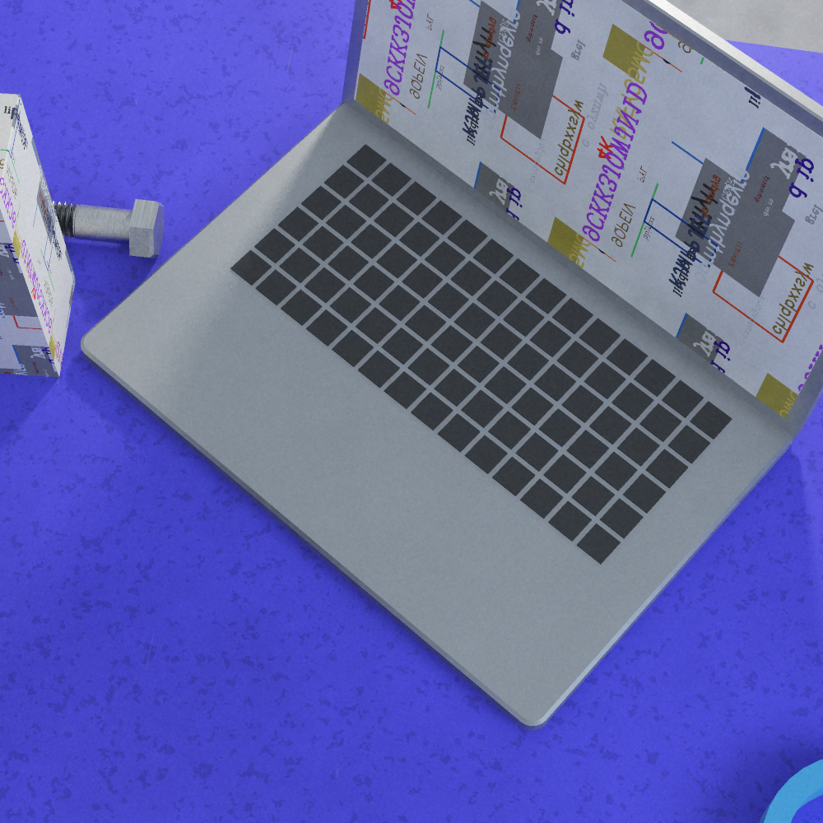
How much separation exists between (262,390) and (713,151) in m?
0.271

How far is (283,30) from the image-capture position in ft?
3.624

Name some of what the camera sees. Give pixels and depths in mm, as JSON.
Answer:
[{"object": "laptop", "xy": [504, 323], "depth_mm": 1003}]

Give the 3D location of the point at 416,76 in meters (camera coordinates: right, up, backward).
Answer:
(0.003, 0.183, -1.006)

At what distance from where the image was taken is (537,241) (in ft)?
3.354

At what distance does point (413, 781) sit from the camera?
90.1 cm

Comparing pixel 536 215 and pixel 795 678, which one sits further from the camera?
pixel 536 215

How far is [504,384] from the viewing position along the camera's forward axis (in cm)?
98.5

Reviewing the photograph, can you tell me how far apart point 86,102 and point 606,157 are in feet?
1.071

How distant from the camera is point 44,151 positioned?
1064 millimetres

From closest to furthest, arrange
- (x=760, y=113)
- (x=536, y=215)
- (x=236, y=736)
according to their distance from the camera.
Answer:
(x=760, y=113)
(x=236, y=736)
(x=536, y=215)

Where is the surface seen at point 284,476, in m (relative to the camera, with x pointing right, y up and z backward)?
(-0.066, -0.034, -0.961)

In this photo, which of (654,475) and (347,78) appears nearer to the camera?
(654,475)

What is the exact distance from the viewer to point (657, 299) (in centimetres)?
98.1

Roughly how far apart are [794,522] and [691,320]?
0.119 meters

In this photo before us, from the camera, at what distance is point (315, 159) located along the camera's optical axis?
104.9 cm

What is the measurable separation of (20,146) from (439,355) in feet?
0.824

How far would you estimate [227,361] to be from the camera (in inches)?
39.00
